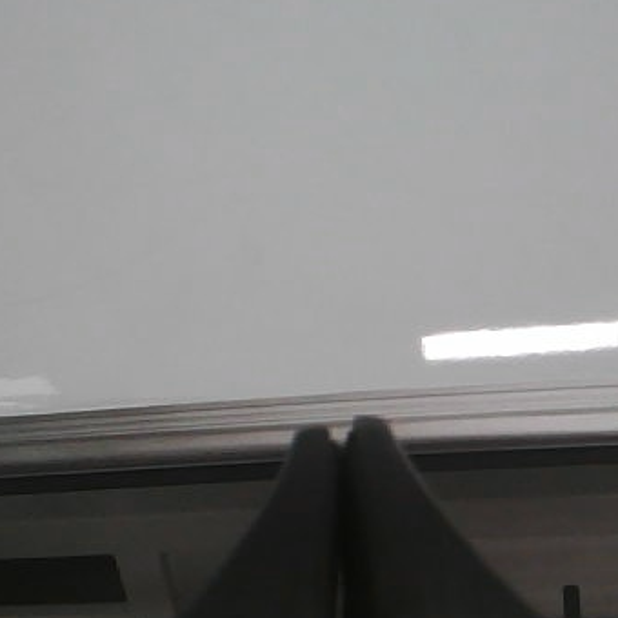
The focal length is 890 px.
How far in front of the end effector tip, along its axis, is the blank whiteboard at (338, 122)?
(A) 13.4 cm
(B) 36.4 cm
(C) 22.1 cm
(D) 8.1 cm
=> C
